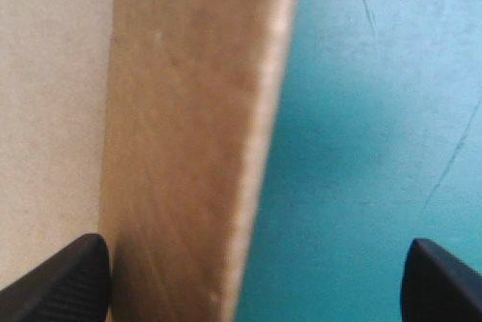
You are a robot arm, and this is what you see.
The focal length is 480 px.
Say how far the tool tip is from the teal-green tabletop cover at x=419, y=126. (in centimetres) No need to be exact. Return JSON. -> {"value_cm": 8}
